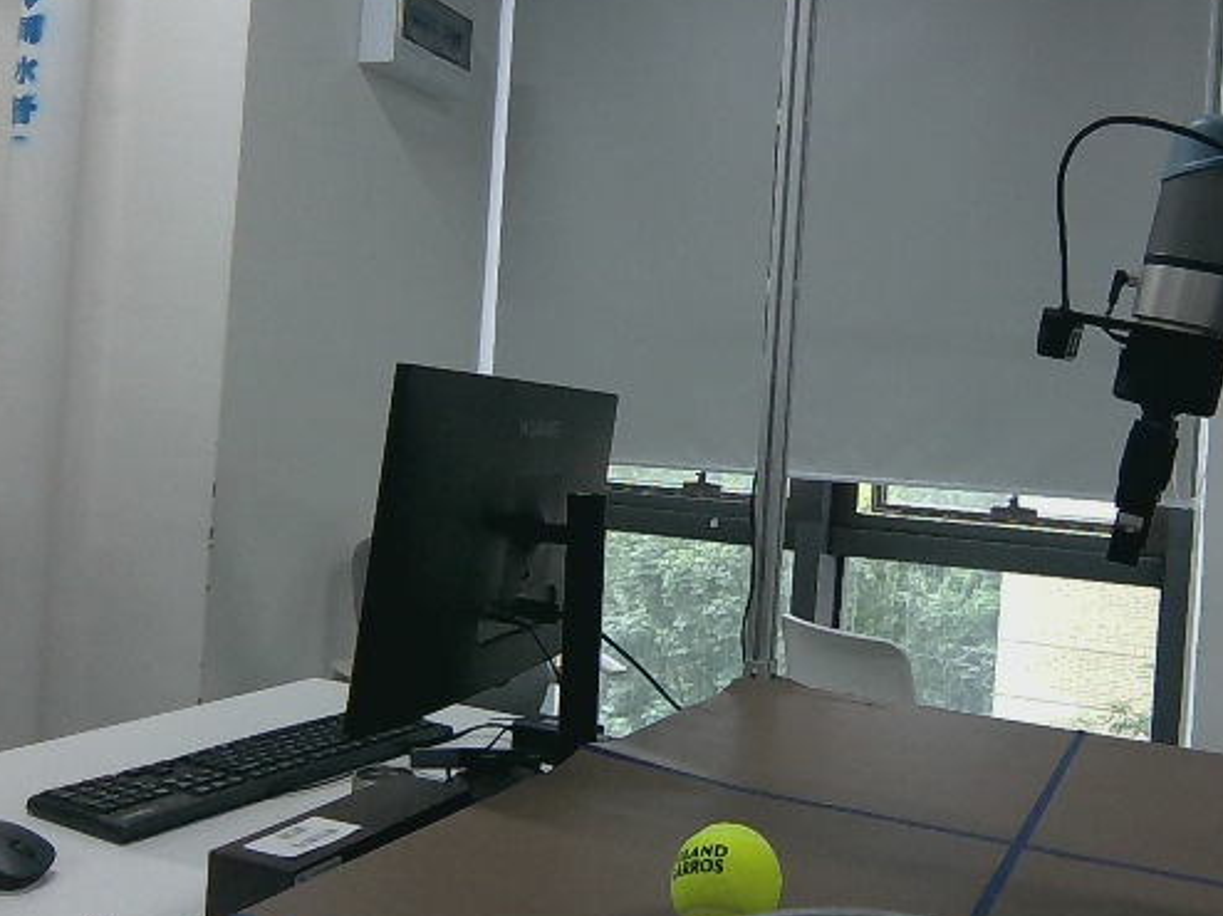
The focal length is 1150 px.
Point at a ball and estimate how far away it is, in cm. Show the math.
Position in the image: (726, 865)
Edges: (672, 882), (779, 859)
Size in the image = sqrt((779 - 672)**2 + (882 - 859)**2) = 109 px
True size ~ 6.6 cm
Distance = focal length * true size / size in the image = 1150 * 6.6 / 109 = 69.6 cm
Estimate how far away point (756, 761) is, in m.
1.055
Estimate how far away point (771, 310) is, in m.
1.397
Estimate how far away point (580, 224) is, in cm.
282.0
